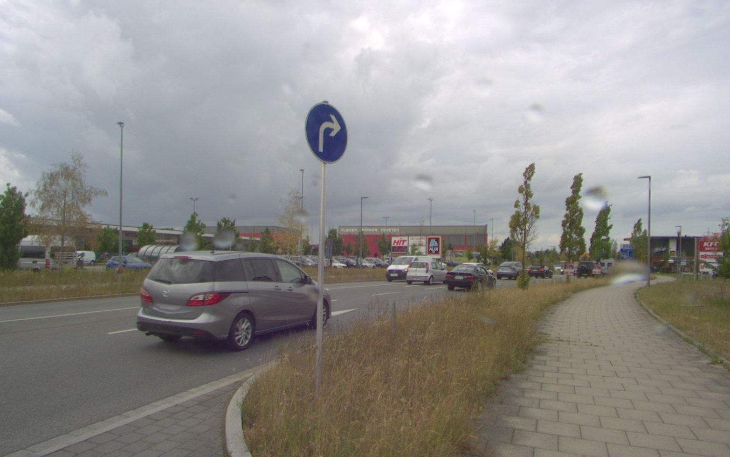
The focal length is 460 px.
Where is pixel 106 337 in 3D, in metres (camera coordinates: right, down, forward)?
(-4.72, 1.91, 8.08)

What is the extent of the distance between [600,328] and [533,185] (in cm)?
1145

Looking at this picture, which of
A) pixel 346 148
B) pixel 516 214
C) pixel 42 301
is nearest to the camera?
pixel 346 148

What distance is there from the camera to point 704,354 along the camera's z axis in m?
7.32

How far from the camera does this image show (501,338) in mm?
7233

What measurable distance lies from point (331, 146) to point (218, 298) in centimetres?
343

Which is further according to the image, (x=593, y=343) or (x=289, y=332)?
(x=289, y=332)

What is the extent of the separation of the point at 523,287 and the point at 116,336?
16839 mm

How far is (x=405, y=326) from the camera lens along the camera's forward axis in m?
9.02

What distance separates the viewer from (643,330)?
1009cm

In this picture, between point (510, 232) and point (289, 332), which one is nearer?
point (289, 332)

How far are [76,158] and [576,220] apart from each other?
29732 mm

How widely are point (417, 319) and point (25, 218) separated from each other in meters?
21.7

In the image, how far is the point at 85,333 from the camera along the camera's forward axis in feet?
27.4

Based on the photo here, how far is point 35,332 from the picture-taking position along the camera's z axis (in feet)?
27.0

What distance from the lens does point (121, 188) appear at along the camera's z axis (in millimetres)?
31784

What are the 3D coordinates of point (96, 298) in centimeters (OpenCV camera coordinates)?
(-916, 231, 1515)

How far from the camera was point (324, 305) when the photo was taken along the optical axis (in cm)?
1008

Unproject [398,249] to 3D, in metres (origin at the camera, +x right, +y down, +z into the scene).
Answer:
(4.57, 2.77, 63.54)

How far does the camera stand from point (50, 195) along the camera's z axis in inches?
863

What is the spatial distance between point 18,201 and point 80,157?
5.88 meters

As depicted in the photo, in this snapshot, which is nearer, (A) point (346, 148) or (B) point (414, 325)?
(A) point (346, 148)

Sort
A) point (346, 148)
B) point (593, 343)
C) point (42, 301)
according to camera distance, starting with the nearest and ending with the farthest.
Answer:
point (346, 148) < point (593, 343) < point (42, 301)
